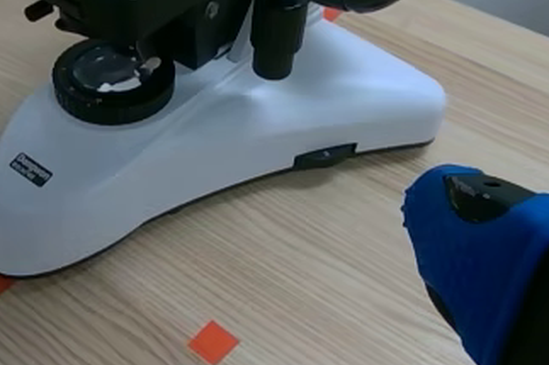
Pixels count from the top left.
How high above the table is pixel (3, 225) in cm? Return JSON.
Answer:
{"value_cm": 3.8}
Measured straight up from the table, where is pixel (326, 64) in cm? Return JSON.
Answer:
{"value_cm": 5.7}
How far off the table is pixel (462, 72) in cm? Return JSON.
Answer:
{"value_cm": 0.0}
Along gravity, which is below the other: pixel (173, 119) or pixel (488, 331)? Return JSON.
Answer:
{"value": "pixel (173, 119)"}
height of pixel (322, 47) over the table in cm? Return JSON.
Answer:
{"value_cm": 6.0}
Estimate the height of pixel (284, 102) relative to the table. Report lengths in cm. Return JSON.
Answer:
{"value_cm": 5.4}
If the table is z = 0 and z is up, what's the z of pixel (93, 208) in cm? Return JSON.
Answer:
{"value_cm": 4.6}
